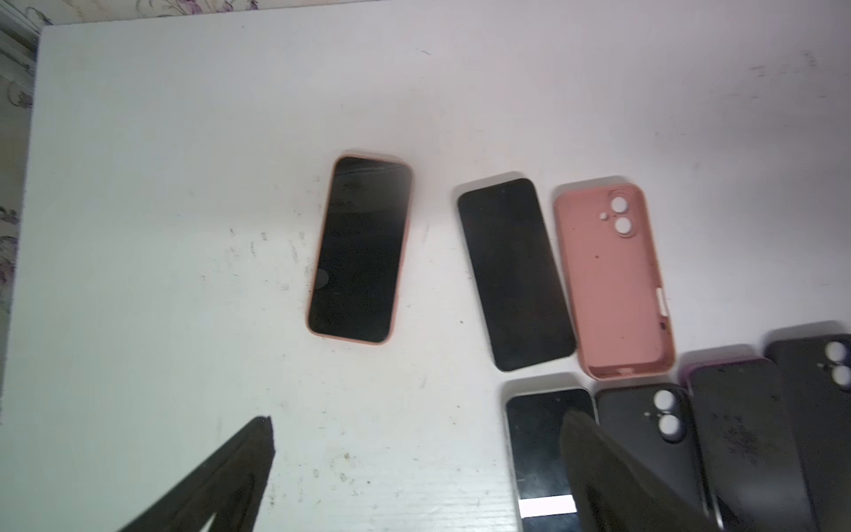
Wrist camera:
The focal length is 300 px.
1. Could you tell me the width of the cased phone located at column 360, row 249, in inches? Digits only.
2.8
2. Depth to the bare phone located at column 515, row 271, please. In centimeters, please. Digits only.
25.3
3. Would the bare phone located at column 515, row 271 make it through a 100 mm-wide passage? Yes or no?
yes
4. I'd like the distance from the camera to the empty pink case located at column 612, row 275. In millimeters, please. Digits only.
257
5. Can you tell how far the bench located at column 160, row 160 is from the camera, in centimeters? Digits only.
28.2
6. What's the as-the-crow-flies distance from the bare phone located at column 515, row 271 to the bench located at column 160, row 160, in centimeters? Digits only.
34.1
